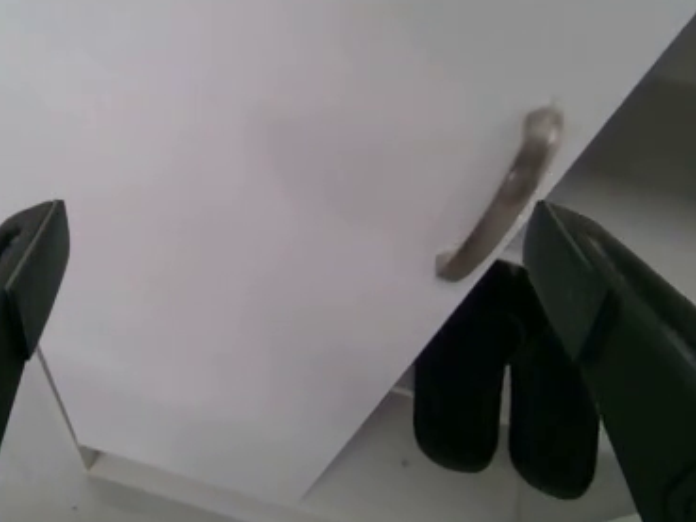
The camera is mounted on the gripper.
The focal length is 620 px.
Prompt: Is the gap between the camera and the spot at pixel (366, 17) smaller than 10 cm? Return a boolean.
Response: False

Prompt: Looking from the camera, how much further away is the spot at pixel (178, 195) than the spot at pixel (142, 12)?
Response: 9.0 cm

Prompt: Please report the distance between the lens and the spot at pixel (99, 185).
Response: 33.0 cm

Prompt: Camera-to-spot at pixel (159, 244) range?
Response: 36.9 cm

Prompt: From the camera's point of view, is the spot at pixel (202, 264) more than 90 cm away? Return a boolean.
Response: False

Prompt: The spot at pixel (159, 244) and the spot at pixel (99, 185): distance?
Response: 5.5 cm

